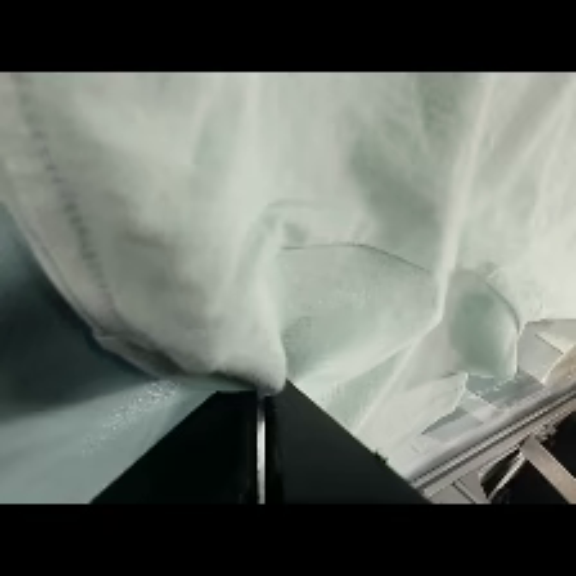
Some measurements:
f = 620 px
What depth would a depth sensor at the camera report for the spot at pixel (533,435)?
1. 28 cm
2. 57 cm
Answer: 2
How far is it from the spot at pixel (533,435) over to the spot at pixel (546,464)?
1. 7 cm
2. 3 cm
3. 2 cm
4. 1 cm
Answer: 2
How far from the camera would you say the spot at pixel (546,464) is?
1. 120 cm
2. 28 cm
3. 58 cm
4. 14 cm
Answer: 3
What's the distance to the spot at pixel (567,446) from the camera position?
1. 133 cm
2. 61 cm
Answer: 2
